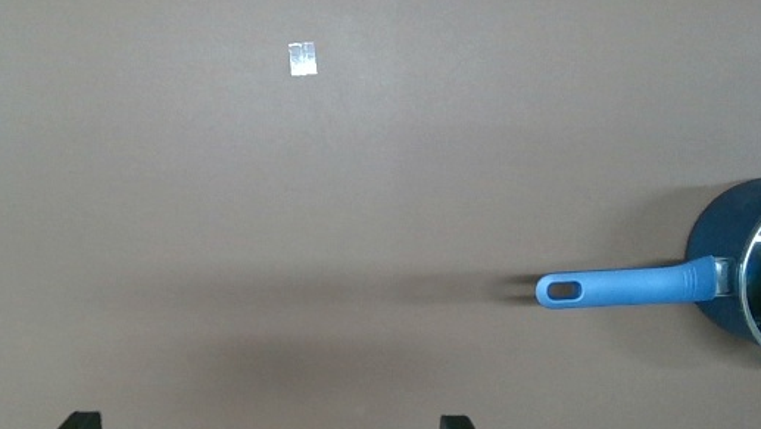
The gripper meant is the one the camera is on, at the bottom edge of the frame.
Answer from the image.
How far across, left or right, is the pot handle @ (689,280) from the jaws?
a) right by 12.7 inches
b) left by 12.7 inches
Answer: a
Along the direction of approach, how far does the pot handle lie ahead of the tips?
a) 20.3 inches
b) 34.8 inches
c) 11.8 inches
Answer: c
